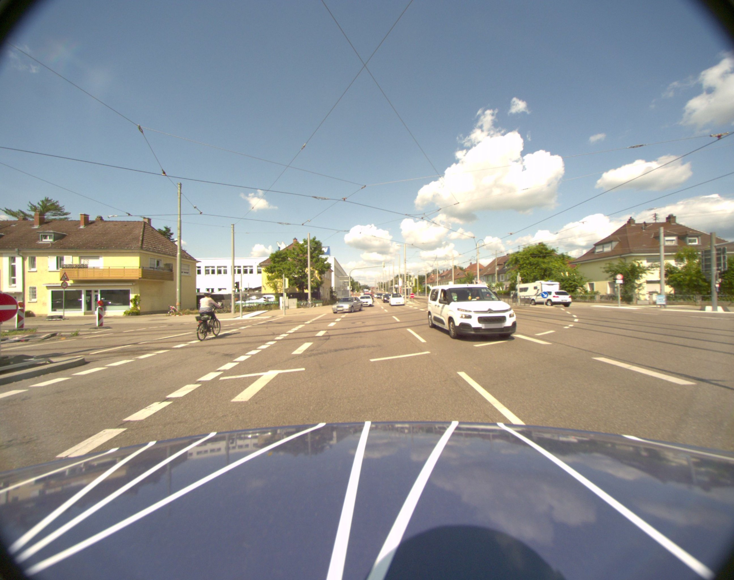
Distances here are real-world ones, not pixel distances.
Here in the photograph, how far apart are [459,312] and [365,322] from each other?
24.0ft

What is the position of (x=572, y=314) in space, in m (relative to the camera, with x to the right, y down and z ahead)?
(13.86, 1.47, 17.52)

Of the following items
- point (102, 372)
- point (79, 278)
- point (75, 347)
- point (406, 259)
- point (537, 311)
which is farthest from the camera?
point (406, 259)

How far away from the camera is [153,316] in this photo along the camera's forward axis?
24477 mm

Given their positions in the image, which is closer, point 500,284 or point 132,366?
point 132,366

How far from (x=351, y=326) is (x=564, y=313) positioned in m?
15.8

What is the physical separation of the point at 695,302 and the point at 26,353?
48658 mm

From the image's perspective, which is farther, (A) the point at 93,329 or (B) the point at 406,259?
(B) the point at 406,259

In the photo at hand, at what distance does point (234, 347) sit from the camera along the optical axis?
8.47 metres

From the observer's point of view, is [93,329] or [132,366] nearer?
[132,366]

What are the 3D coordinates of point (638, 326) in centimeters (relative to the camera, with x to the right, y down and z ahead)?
(1219, 150, 1161)

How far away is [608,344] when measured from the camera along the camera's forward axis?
7692mm

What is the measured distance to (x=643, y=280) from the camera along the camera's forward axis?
31902 mm

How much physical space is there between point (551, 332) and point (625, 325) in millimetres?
5384

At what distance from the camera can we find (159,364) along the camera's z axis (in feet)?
21.8

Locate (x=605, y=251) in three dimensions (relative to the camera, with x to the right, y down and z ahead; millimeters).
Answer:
(33639, -5825, 36573)

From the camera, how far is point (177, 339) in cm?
1050

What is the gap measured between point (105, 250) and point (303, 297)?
63.9 feet

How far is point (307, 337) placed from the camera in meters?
10.2

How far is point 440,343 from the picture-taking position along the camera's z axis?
8.20 meters

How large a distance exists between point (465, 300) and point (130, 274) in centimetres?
3046

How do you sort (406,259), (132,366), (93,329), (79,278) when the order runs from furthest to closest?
1. (406,259)
2. (79,278)
3. (93,329)
4. (132,366)

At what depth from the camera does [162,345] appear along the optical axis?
9.26 metres
